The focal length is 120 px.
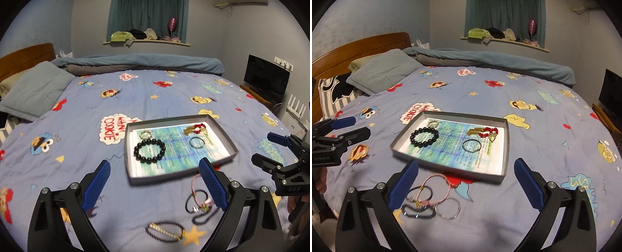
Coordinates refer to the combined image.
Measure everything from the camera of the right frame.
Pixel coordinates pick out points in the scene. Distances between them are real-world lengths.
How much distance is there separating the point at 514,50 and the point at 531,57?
1.079ft

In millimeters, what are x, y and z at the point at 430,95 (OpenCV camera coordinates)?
(-184, -157, 579)

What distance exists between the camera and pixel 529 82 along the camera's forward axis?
30.02 inches

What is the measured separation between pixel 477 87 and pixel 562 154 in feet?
1.754

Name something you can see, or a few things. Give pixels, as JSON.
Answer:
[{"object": "thin dark ring", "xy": [471, 146]}, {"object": "black bead bracelet", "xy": [424, 137]}]

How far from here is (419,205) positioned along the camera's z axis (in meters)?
0.187

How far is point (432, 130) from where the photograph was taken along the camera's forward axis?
361mm

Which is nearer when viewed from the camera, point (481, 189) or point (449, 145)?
point (481, 189)

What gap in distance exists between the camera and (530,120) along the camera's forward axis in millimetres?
401

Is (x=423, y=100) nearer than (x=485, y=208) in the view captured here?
No

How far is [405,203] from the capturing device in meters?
0.188

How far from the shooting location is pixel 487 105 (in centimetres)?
49.3

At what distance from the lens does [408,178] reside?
84 millimetres

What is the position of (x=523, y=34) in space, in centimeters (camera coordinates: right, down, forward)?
(122.2, -198.4, 183.4)

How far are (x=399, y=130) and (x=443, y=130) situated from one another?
16.1cm

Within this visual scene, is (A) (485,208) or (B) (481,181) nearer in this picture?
(A) (485,208)

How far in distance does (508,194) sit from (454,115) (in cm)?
28.2

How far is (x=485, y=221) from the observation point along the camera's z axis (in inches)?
6.42
